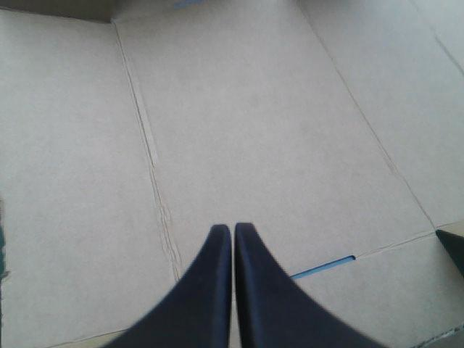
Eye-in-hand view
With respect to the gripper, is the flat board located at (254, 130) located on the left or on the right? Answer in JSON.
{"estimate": "right"}
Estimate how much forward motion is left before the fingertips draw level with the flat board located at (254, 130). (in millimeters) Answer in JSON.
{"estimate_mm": 199}
